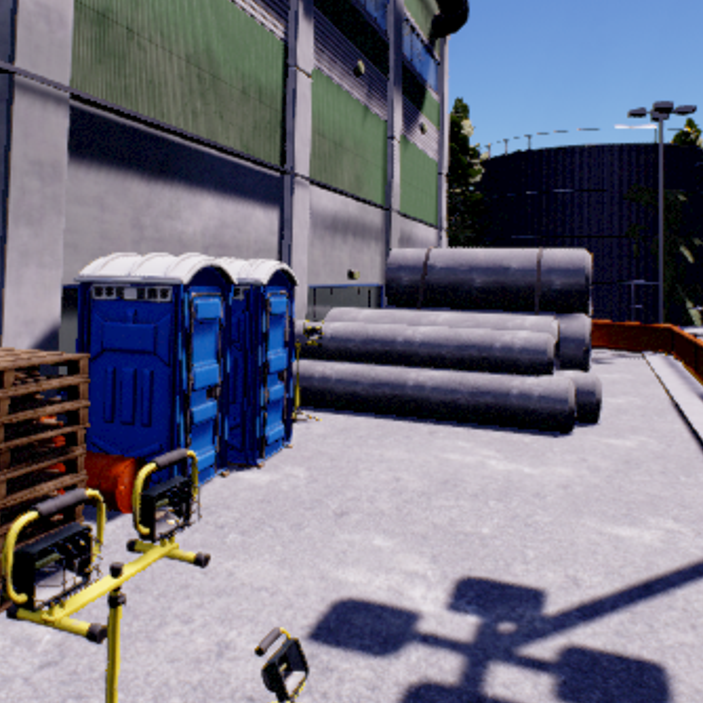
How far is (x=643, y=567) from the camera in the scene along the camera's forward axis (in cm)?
709

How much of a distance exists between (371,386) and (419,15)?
723 inches

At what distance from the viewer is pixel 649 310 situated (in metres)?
45.3

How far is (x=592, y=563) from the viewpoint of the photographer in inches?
281

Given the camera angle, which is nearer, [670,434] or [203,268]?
[203,268]

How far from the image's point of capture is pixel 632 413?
1512 centimetres

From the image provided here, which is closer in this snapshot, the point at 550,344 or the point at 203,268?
the point at 203,268

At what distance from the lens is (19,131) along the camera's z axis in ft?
24.9

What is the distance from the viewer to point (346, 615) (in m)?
5.87

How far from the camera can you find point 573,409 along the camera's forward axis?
503 inches

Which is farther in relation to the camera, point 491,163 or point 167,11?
point 491,163

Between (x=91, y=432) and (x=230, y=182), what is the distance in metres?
6.03

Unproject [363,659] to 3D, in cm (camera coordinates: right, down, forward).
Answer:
(6, 215, 525)

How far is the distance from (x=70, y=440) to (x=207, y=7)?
867 centimetres

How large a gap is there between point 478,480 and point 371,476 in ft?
4.83

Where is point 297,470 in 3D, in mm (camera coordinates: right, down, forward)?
(-788, 1605, 9906)

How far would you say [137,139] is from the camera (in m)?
9.95

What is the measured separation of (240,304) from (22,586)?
24.1 ft

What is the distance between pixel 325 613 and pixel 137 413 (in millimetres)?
3716

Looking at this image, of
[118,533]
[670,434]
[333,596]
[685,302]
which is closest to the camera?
[333,596]

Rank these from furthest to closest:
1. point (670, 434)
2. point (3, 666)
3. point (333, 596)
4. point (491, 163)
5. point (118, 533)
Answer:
point (491, 163)
point (670, 434)
point (118, 533)
point (333, 596)
point (3, 666)

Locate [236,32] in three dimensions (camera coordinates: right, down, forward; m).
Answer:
(-2.28, -6.32, 12.41)

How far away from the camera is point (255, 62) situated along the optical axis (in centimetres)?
1322
